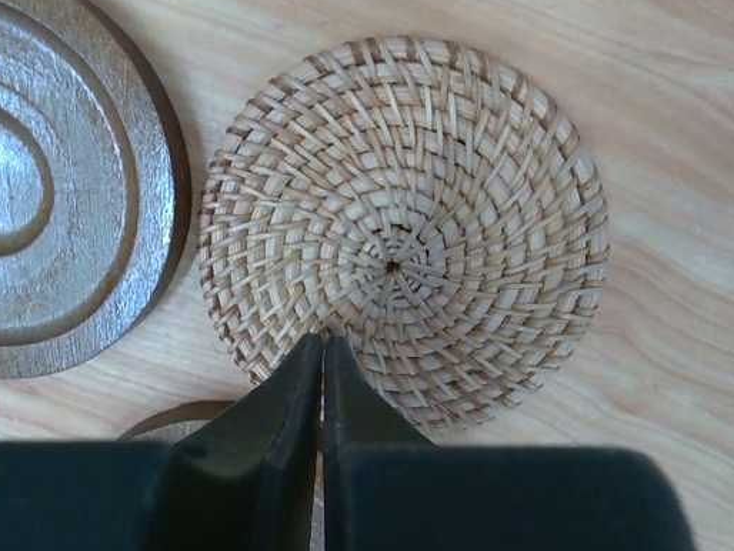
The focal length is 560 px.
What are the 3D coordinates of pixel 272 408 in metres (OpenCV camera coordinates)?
(-0.016, 0.022, 0.092)

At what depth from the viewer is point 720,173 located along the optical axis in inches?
5.50

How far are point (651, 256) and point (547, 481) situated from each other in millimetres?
131

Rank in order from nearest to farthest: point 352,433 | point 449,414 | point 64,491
point 64,491
point 352,433
point 449,414

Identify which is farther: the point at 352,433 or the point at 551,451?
the point at 352,433

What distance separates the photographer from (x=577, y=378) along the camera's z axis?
0.513ft

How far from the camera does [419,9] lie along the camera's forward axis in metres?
0.133

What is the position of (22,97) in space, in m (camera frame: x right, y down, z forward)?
(-0.086, -0.045, 0.135)

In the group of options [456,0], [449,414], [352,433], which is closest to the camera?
[352,433]

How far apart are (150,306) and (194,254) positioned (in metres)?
0.019

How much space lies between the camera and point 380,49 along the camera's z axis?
0.132 metres

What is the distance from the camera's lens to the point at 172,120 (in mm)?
140

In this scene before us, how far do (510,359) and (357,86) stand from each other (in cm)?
8.0

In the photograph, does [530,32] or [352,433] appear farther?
[530,32]

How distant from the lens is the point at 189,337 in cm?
16.0

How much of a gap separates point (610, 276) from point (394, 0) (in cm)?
8.9

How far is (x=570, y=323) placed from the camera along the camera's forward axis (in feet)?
0.479

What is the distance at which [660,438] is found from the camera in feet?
0.526

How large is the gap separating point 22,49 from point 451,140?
0.107m

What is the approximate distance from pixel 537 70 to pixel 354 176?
51mm

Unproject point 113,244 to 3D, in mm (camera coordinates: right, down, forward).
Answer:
(-66, -8, 142)

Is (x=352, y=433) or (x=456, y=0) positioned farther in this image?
(x=456, y=0)

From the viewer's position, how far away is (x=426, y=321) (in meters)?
0.148
